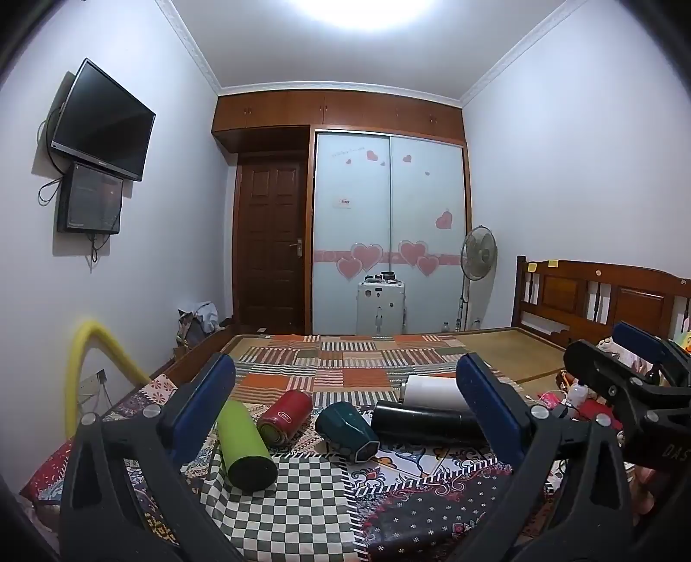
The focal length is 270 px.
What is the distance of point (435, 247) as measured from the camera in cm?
237.3

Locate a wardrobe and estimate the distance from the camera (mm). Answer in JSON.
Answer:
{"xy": [389, 234], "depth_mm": 2344}

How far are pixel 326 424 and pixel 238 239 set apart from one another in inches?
110.89

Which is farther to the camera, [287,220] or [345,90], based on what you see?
[287,220]

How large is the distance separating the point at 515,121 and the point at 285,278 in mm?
2707

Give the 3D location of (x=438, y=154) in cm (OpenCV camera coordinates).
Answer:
(90.5, -120.5, 229.6)

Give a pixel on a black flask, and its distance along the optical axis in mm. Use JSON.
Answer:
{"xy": [426, 425], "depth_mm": 340}

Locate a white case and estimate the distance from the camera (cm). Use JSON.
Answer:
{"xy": [380, 309], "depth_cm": 199.7}

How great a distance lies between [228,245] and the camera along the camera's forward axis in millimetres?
2805

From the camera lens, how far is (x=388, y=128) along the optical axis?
87.51 inches

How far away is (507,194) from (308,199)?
1675 millimetres

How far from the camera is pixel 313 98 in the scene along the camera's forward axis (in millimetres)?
2136

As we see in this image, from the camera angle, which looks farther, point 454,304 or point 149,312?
point 454,304

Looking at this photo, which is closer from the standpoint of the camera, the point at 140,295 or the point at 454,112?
the point at 140,295

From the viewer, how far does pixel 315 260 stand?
2333 mm

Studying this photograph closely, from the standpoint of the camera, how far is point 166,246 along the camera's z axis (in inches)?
62.17

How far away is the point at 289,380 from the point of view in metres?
0.97

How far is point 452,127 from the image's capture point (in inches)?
89.24

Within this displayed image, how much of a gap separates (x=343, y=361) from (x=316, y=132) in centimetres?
202.9

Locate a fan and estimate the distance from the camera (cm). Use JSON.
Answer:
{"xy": [477, 255], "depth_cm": 185.8}

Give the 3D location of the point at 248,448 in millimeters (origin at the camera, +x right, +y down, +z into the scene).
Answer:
(-120, 210, 263)

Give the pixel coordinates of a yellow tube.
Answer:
(74, 363)

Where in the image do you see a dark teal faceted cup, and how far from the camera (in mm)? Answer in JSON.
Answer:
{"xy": [348, 431], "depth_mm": 325}
